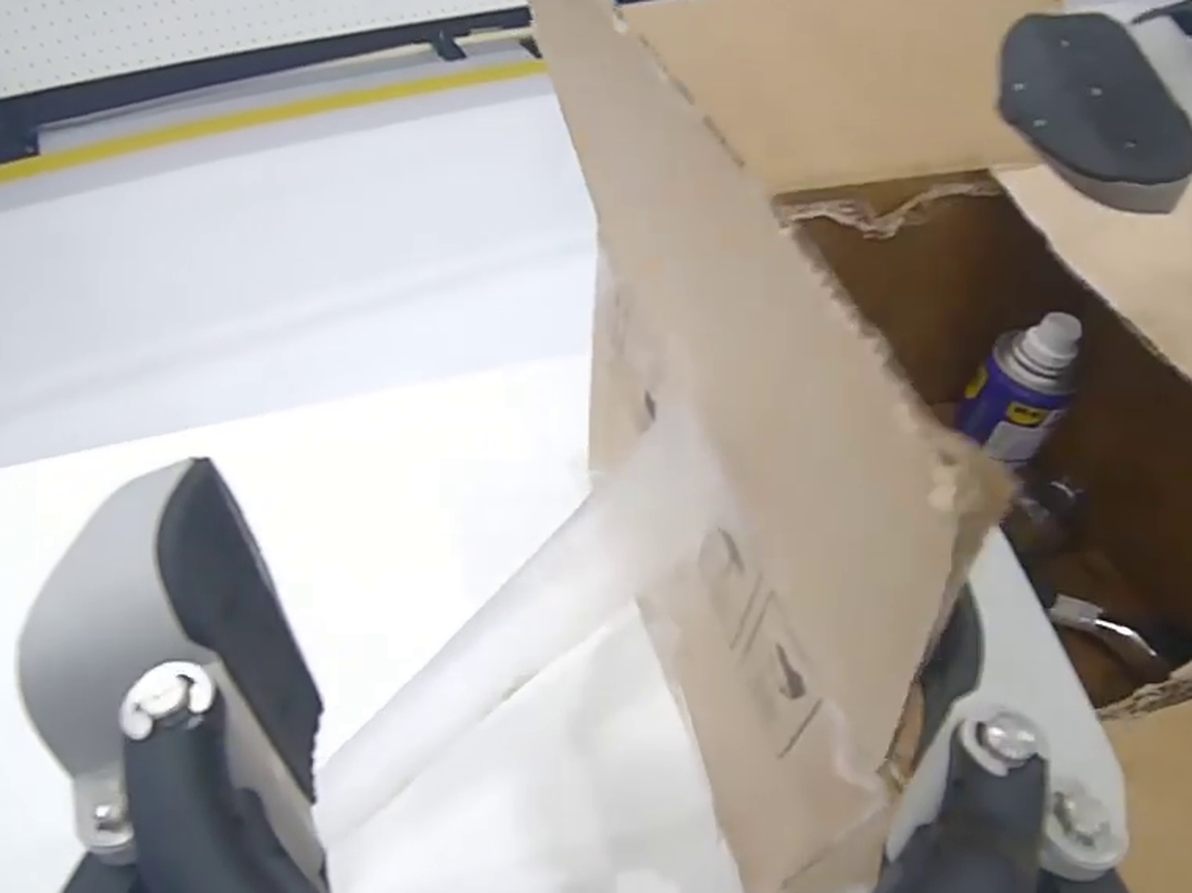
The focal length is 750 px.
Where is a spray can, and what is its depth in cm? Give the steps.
Pixel: (1025, 383)
Opposite edges: (986, 360), (1067, 407)
Size in pixels = sqrt((1067 - 986)**2 + (407 - 360)**2) = 94 px
Actual size ~ 4.1 cm
Depth = focal length * actual size / size in pixels = 750 * 4.1 / 94 = 32.7 cm
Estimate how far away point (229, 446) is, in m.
0.433
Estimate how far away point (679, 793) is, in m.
0.320
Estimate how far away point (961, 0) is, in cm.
37.6
